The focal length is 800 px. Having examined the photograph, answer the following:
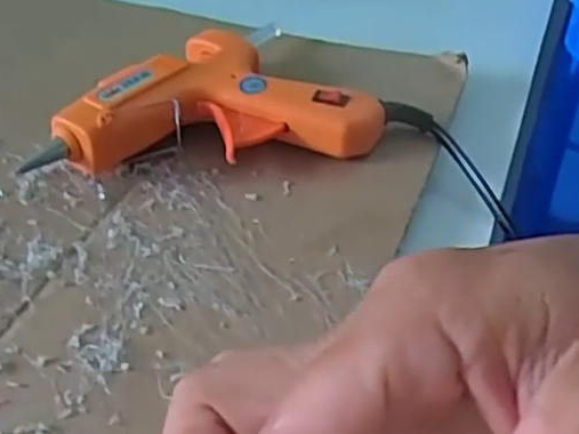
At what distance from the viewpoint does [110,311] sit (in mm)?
295

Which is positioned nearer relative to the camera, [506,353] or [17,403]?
[506,353]

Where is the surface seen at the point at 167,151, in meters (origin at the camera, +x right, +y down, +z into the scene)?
(-0.056, -0.030, 0.363)

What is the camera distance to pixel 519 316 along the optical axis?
153 millimetres

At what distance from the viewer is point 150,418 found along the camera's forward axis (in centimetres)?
25.9

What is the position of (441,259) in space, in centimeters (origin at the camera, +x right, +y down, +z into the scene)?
(3.0, 0.9, 16.1)

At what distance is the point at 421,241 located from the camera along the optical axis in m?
0.33

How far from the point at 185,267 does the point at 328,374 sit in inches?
6.49

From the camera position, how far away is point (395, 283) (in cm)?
16.1

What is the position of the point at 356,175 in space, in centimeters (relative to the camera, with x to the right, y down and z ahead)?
(3.0, -1.8, 35.5)

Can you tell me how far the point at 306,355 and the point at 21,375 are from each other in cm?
13.7

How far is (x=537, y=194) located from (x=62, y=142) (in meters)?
0.32

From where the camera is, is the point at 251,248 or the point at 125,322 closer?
the point at 125,322

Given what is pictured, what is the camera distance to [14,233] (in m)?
0.33

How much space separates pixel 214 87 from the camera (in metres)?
0.38

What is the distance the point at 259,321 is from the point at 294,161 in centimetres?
9.8

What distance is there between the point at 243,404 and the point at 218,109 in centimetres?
21.3

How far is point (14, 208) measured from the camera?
0.34 m

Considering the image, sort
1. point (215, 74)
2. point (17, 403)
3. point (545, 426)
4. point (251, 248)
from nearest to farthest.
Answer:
point (545, 426) < point (17, 403) < point (251, 248) < point (215, 74)

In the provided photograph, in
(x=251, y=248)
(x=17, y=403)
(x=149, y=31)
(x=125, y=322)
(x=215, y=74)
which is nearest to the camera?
(x=17, y=403)

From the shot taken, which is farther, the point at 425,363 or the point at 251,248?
the point at 251,248

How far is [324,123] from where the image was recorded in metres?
0.36

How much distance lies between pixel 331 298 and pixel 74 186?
0.430 ft
